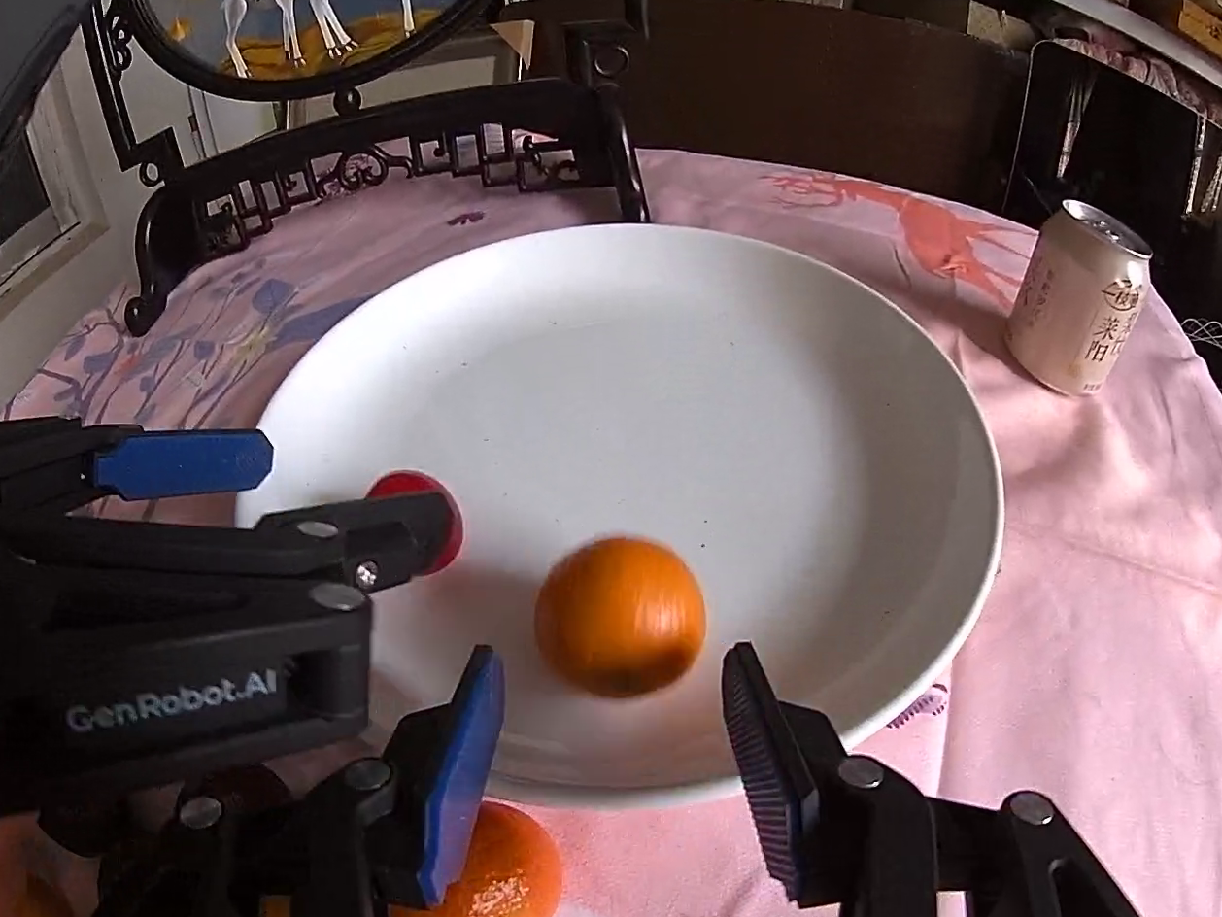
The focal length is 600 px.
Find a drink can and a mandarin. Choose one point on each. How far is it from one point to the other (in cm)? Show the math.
Drink can: pixel (1087, 280), depth ≈ 19.5 cm
Mandarin: pixel (617, 613), depth ≈ 12.3 cm
Offset across the image ≈ 24.8 cm
Depth offset = 19.5 - 12.3 = 7.2 cm
Distance = √(offset across the image² + depth offset²) = √(24.8² + 7.2²) = 25.8 cm
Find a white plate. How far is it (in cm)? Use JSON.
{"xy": [720, 398], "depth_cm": 22.7}
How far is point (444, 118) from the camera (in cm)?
32.2
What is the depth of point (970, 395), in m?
0.181
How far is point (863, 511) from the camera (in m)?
0.187
